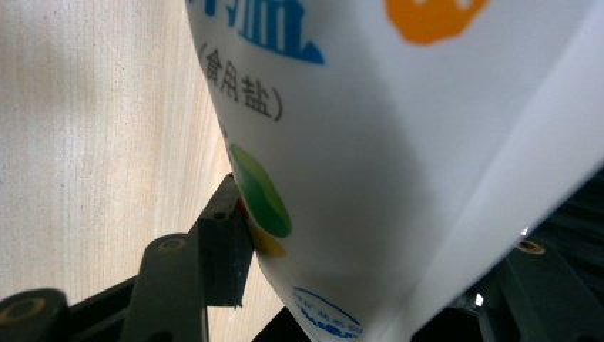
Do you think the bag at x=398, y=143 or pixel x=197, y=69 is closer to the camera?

the bag at x=398, y=143

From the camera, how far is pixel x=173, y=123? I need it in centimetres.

18.9 cm

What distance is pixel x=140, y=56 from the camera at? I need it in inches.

6.2 in

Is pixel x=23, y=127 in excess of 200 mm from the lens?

no

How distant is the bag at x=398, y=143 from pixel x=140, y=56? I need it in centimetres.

15.6 cm

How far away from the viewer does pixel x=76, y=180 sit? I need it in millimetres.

149 mm

